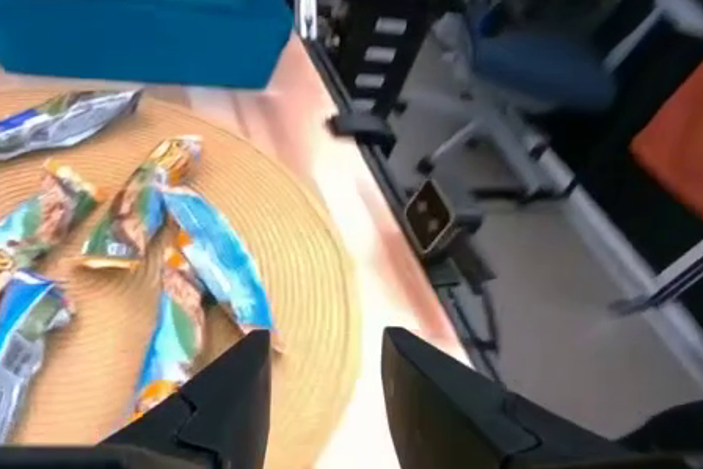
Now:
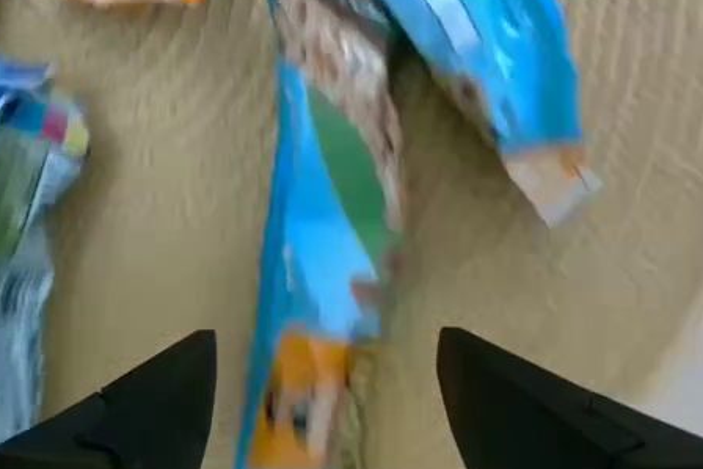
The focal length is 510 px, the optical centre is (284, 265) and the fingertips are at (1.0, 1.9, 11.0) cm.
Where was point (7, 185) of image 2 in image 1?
[39, 316]
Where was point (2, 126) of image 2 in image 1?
[46, 295]
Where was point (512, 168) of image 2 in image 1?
[243, 329]
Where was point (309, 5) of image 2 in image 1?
[174, 274]
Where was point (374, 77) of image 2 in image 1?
[195, 298]
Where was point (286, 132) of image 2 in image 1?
[160, 312]
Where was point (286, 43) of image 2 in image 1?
[164, 283]
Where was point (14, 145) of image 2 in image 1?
[48, 303]
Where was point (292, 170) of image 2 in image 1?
[160, 326]
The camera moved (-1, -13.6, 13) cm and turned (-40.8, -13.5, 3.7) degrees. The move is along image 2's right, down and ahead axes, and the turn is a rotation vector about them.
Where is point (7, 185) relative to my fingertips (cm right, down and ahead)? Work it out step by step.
Match in image 1: (39, 316)
Lens distortion: small
Without the rotation = (39, 316) rotated by (40.8, 13.5, -3.7) degrees = (138, -65)
Shift in y = -65 - 185 = -250 px
Pixels from centre = -65 - 265 = -330 px
Depth = (focal length · move down - pixels from centre · move ahead) / shift = (510 · (-13.6) - (-330) · 13) / (-250) = (-6936 - (-4290)) / (-250) = -2646 / (-250) = 10.6 cm
Right of the camera = (x - centre x) · depth / focal length = (7 - 284) · 10.6 / 510 = -5.8 cm
Down from the camera = (y - centre y) · depth / focal length = (185 - 265) · 10.6 / 510 = -1.7 cm
Offset = (right, down, depth) - fingertips = (-5.8, -1.7, 10.6) - (1.0, 1.9, 11.0) = (-6.8, -3.6, -0.4) cm
Would closing now pinch that exact spot? no
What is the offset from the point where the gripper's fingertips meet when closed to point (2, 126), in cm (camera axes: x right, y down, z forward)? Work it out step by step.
Match in image 1: (46, 295)
Lens distortion: small
Without the rotation = (46, 295) rotated by (40.8, 13.5, -3.7) degrees = (137, -94)
Shift in y = -94 - 126 = -220 px
Pixels from centre = -94 - 265 = -359 px
Depth = (focal length · move down - pixels from centre · move ahead) / shift = (510 · (-13.6) - (-359) · 13) / (-220) = (-6936 - (-4667)) / (-220) = -2269 / (-220) = 10.3 cm
Right of the camera = (x - centre x) · depth / focal length = (2 - 284) · 10.3 / 510 = -5.7 cm
Down from the camera = (y - centre y) · depth / focal length = (126 - 265) · 10.3 / 510 = -2.8 cm
Offset = (right, down, depth) - fingertips = (-5.7, -2.8, 10.3) - (1.0, 1.9, 11.0) = (-6.7, -4.7, -0.7) cm
Would closing now pinch that exact spot? no
